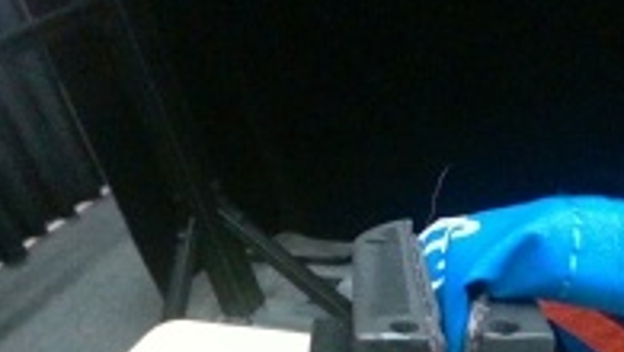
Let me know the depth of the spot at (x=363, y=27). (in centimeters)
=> Roughly 139.9 cm from the viewpoint.
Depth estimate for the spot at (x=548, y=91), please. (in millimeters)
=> Around 1232 mm.
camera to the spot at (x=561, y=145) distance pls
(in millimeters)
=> Looks like 1262 mm.
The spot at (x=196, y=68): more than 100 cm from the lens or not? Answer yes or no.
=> Yes
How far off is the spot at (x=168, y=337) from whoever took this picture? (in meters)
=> Maybe 0.621 m.
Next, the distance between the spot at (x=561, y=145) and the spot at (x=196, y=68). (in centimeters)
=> approx 81.4 cm
